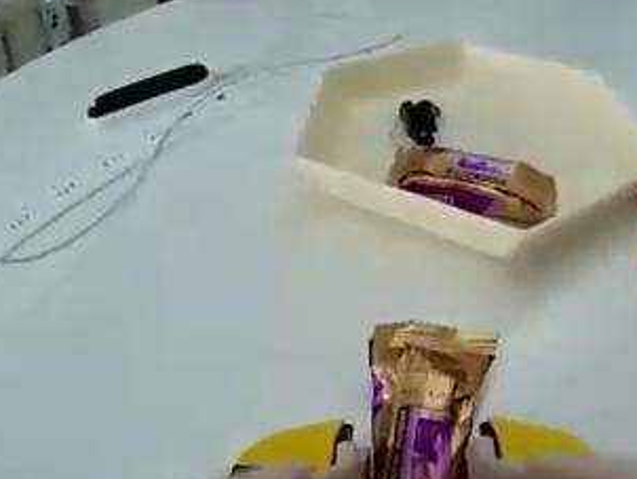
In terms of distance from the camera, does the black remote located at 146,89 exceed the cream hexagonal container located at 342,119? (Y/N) Y.
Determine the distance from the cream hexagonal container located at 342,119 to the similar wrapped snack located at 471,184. They're about 109 millimetres apart.
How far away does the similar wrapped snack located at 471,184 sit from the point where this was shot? Roughly 195 millimetres from the viewpoint.
